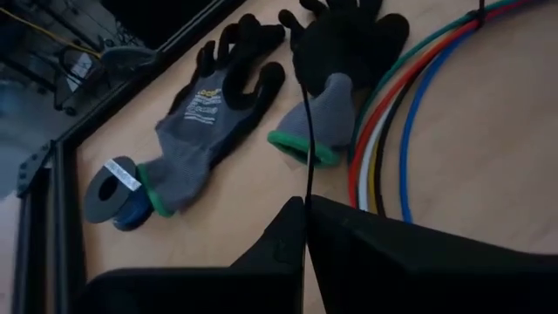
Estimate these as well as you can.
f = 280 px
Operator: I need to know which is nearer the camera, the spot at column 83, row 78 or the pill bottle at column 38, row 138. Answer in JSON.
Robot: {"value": null}
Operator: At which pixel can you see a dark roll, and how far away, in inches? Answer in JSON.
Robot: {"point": [111, 188], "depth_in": 10.7}
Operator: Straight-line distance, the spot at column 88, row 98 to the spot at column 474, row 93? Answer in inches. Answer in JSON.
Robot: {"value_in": 101.2}
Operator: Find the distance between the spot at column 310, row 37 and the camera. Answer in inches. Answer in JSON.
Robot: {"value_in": 9.0}
